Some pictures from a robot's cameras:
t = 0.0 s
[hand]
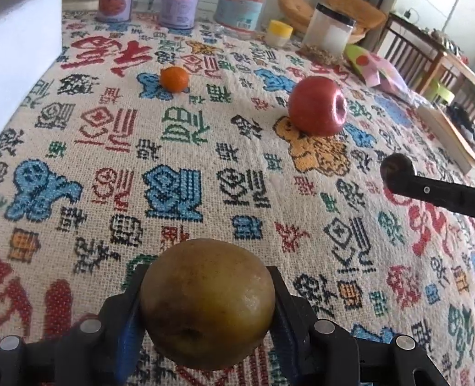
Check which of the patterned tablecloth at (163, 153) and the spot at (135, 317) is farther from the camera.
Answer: That's the patterned tablecloth at (163, 153).
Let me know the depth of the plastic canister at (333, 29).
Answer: 18 inches.
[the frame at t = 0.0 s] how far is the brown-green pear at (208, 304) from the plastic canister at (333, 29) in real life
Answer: Somewhere around 22 inches.
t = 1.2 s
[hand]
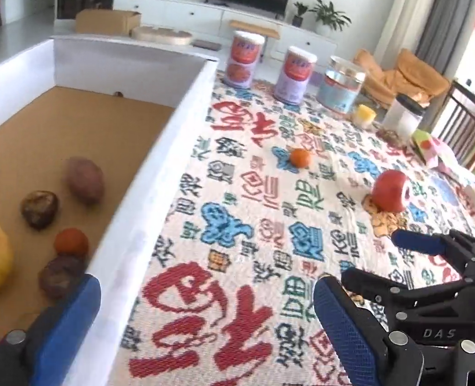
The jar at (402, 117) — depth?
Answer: I'd say 22 inches.
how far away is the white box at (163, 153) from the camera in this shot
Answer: Maybe 8 inches.
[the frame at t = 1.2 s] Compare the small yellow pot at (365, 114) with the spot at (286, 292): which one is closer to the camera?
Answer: It looks like the spot at (286, 292) is nearer.
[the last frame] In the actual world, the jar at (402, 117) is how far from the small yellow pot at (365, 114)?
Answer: It comes to 4 inches.
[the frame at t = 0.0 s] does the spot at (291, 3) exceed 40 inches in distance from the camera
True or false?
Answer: true
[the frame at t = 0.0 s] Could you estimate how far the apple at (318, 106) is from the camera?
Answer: It's 11 inches away.
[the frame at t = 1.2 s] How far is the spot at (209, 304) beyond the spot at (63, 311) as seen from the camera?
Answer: The spot at (209, 304) is farther by 6 inches.
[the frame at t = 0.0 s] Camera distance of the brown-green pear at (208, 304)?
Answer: 3 inches from the camera.
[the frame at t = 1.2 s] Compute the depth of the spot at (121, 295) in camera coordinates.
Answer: It's 7 inches away.
